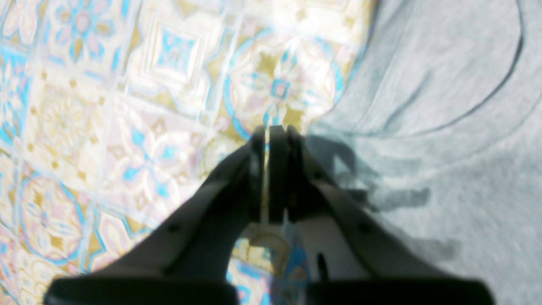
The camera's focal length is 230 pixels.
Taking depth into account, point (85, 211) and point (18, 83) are 5 inches apart.
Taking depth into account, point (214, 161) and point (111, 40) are 5 inches apart.
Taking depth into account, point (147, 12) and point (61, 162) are 6 inches apart.
